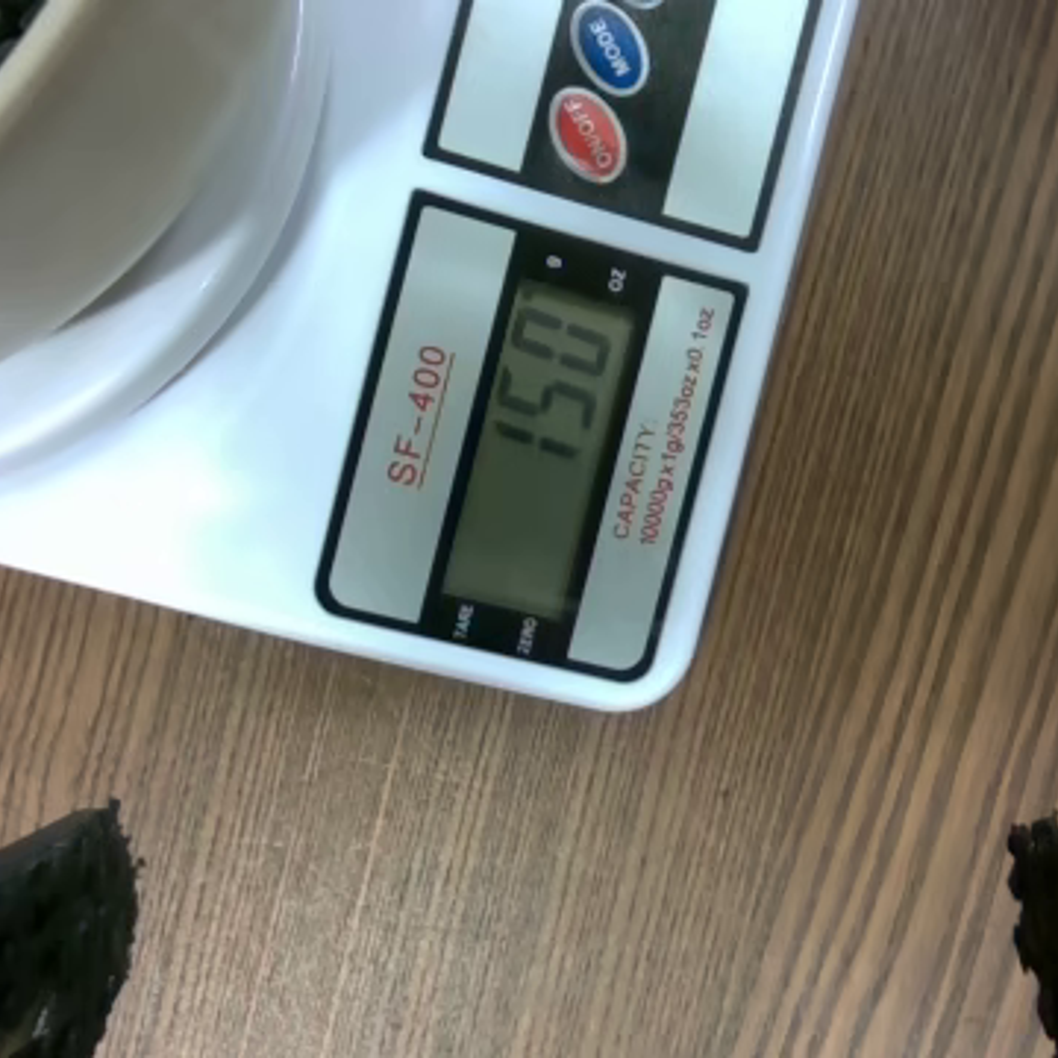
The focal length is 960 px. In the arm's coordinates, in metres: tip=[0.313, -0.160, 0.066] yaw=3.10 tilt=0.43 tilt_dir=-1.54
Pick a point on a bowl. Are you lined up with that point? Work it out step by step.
Bowl: pixel (45, 192)
Spot straight below the gripper: (605, 727)
Offset right in the picture ~ -0.046 m
Offset up in the picture ~ 0.061 m
Picture right, in the arm's axes = (cos(yaw), sin(yaw)) = (cos(3.10), sin(3.10)) = (-0.999, 0.042)
Picture up, in the arm's axes = (-sin(yaw), cos(yaw)) = (-0.042, -0.999)
Move = offset right * picture right + offset up * picture up = -0.046 * (-0.999, 0.042) + 0.061 * (-0.042, -0.999) = (0.043, -0.063) m
New position = tip + move = (0.313, -0.160) + (0.043, -0.063) = (0.356, -0.223) m
Distance to move = sqrt(0.043**2 + (-0.063)**2) = 0.076 m
Lined up (within 0.02 m)? 0.076 >= 0.02, so no
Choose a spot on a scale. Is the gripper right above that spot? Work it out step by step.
Scale: pixel (468, 268)
Spot straight below the gripper: (605, 727)
Offset right in the picture ~ -0.022 m
Offset up in the picture ~ 0.073 m
Picture right, in the arm's axes = (cos(yaw), sin(yaw)) = (cos(3.10), sin(3.10)) = (-0.999, 0.042)
Picture up, in the arm's axes = (-sin(yaw), cos(yaw)) = (-0.042, -0.999)
Move = offset right * picture right + offset up * picture up = -0.022 * (-0.999, 0.042) + 0.073 * (-0.042, -0.999) = (0.019, -0.074) m
New position = tip + move = (0.313, -0.160) + (0.019, -0.074) = (0.332, -0.234) m
Distance to move = sqrt(0.019**2 + (-0.074)**2) = 0.076 m
Lined up (within 0.02 m)? 0.076 >= 0.02, so no
